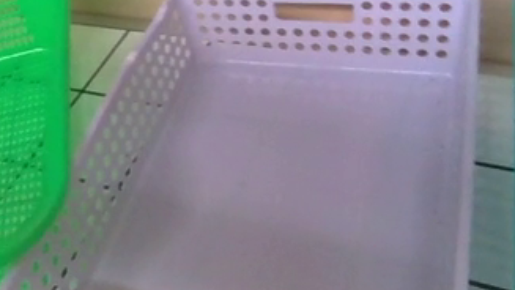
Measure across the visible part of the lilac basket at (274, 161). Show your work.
Real span: about 25.4 cm
Edges: (89, 133), (470, 198)
Span in the image = sqrt((470 - 89)^2 + (198 - 133)^2) = 387 px
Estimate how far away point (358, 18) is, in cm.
51.8
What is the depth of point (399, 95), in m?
0.518
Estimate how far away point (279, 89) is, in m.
0.555
